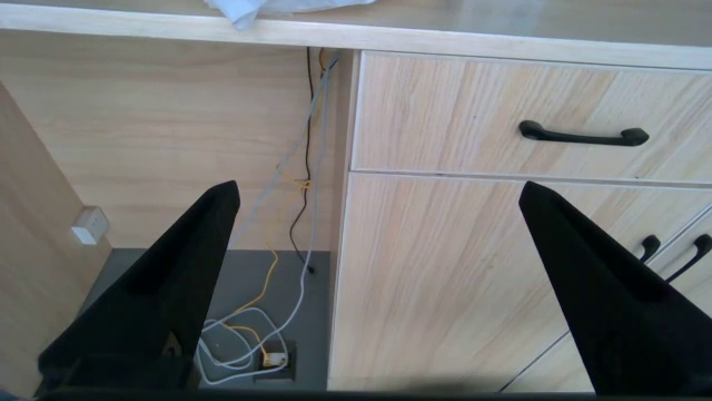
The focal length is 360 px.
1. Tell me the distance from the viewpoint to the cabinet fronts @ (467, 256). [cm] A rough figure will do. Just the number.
52
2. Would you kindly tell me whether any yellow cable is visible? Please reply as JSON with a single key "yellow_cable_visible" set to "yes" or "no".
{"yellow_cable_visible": "yes"}
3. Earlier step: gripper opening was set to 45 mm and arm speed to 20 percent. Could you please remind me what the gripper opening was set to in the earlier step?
45 mm
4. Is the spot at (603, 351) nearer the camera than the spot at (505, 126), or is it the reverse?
spot at (603, 351)
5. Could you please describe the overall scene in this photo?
The photo looks at a light wood-grain desk or counter with a drawer and cabinet doors on the right and an open space on the left. Several cables hang down the back of the open space and coil on the grey floor. The two dark fingers of a gripper reach in from the bottom of the view.
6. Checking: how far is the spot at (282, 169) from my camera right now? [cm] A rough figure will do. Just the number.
102
